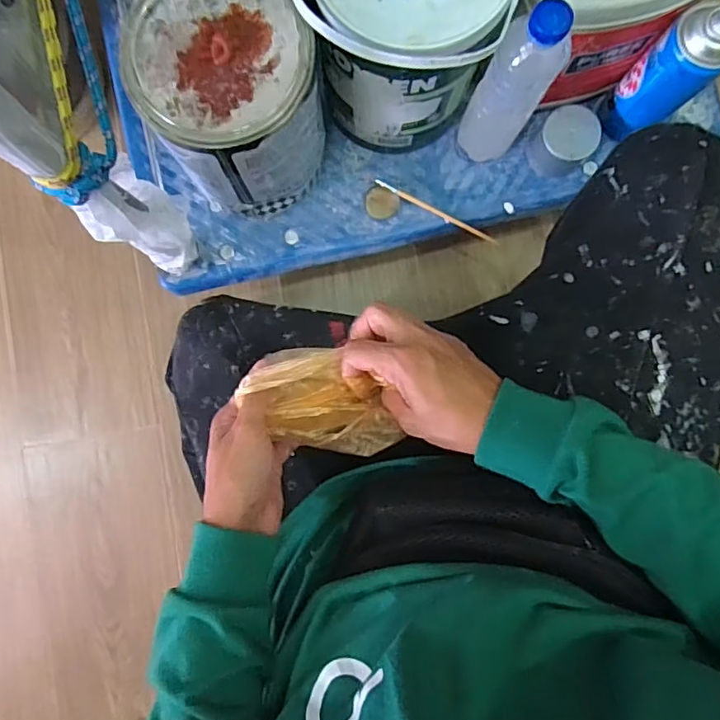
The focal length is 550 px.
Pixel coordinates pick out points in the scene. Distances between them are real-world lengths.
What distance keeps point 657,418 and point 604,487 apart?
10.6 cm

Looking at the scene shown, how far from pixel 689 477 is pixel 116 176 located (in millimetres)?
473

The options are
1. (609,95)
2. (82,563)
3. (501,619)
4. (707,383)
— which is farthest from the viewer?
(82,563)

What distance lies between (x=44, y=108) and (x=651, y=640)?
490mm

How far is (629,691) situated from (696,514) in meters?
0.110

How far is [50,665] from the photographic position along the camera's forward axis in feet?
2.462

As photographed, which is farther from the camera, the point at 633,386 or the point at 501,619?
the point at 633,386

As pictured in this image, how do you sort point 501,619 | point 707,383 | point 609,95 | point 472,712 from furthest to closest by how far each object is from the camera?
point 609,95, point 707,383, point 501,619, point 472,712

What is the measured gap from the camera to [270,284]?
787 millimetres

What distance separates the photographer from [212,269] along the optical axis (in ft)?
2.080

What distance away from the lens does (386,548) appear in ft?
1.364

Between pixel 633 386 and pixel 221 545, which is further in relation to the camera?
pixel 633 386

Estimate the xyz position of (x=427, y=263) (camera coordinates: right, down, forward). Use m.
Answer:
(0.096, -0.139, 0.792)

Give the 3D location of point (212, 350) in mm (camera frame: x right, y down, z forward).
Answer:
(-165, -10, 605)

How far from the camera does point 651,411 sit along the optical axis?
1.397ft

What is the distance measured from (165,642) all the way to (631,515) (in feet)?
1.007

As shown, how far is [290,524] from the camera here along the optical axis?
0.476 m

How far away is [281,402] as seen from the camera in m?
0.440

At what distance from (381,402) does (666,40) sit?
419 millimetres

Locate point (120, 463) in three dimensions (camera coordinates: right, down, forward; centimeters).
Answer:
(-34.2, 14.6, 77.0)

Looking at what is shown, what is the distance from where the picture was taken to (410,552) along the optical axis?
0.405 m

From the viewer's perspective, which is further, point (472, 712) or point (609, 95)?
point (609, 95)

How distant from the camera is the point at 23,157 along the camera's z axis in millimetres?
294
